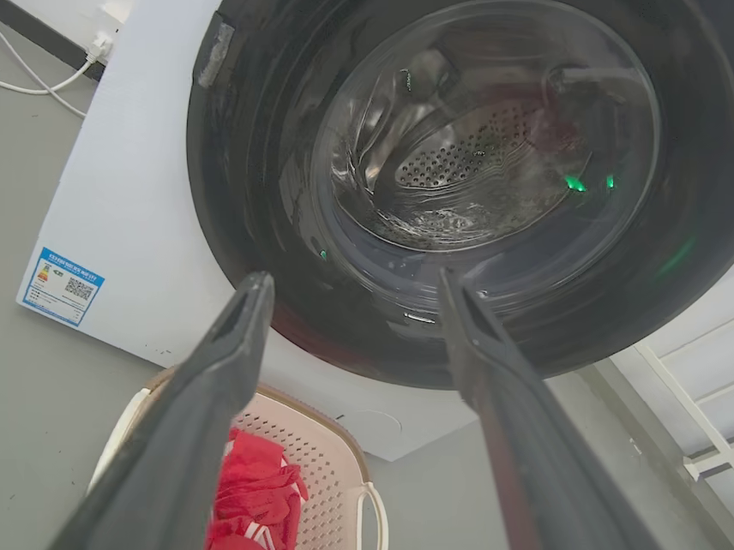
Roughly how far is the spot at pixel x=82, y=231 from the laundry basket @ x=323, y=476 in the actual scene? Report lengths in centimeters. 43.5
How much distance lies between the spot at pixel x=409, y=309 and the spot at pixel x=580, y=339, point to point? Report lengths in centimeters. 19.1
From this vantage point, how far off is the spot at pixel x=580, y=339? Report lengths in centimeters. 46.8
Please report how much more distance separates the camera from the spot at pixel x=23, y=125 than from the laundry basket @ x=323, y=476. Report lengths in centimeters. 15.6
